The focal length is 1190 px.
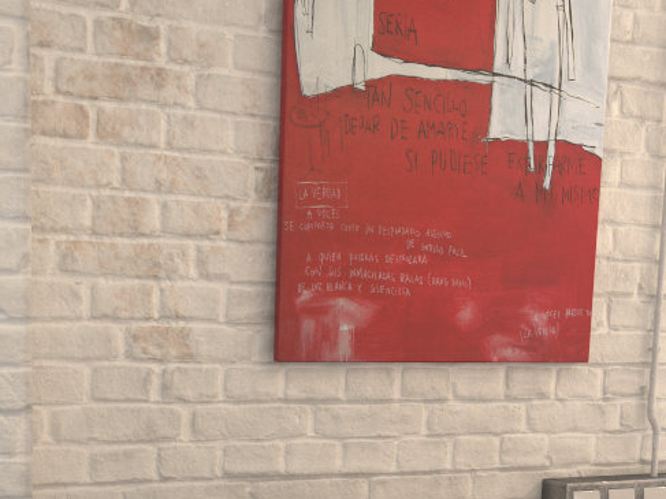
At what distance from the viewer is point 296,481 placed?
7.50 feet

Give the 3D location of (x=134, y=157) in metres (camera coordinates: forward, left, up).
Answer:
(2.15, 0.35, 0.16)

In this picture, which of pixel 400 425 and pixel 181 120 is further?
pixel 400 425

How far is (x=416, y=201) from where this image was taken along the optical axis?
2.40 m

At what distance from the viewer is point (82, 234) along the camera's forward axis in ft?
6.88

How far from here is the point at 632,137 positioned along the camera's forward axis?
271 cm

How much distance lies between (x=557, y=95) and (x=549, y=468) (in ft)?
2.53

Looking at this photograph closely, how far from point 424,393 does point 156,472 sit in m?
0.60

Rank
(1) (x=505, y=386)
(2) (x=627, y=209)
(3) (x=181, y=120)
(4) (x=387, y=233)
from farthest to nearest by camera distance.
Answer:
1. (2) (x=627, y=209)
2. (1) (x=505, y=386)
3. (4) (x=387, y=233)
4. (3) (x=181, y=120)

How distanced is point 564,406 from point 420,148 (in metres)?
0.66

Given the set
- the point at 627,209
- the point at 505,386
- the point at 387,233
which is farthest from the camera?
the point at 627,209

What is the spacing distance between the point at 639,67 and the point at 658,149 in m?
0.18

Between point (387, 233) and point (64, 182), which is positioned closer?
point (64, 182)

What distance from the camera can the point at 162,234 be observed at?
2169mm

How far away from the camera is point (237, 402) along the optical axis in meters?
2.23

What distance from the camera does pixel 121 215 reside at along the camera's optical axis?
213 centimetres

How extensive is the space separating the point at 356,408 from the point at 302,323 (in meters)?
0.22

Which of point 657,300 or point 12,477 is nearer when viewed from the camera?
point 12,477

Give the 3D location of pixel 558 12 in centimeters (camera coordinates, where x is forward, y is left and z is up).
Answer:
(257, -44, 46)

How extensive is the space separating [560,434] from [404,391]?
1.36 ft

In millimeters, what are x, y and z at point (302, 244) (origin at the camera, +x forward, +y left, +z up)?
(2270, 57, 7)

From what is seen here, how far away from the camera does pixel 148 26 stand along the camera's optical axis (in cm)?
217

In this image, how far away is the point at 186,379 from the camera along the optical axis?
218 centimetres
